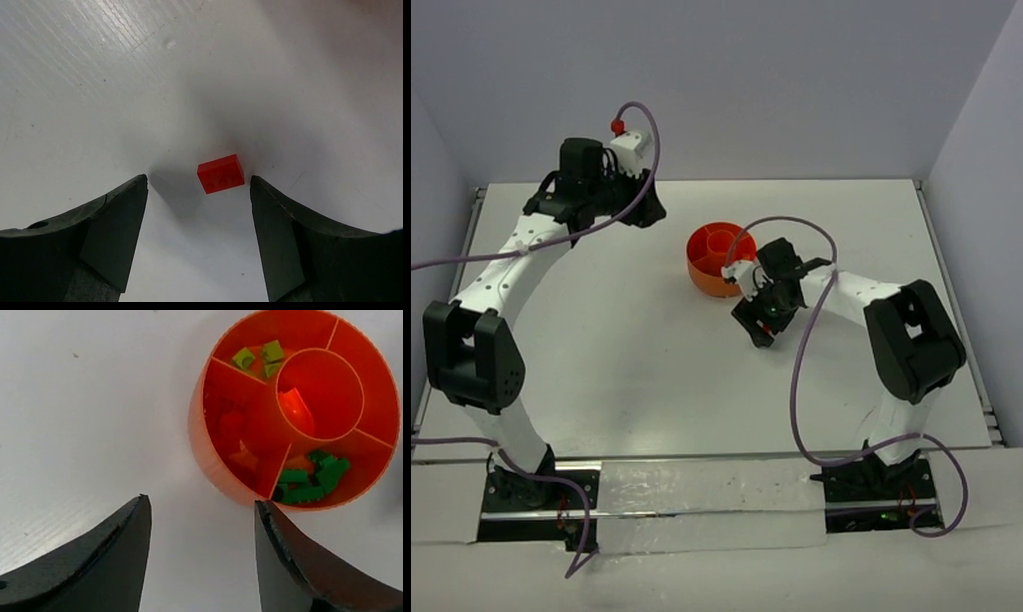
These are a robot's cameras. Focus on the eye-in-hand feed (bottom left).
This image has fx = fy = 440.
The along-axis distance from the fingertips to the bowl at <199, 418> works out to 0.126 m.
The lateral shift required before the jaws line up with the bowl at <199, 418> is 0.009 m to the left.
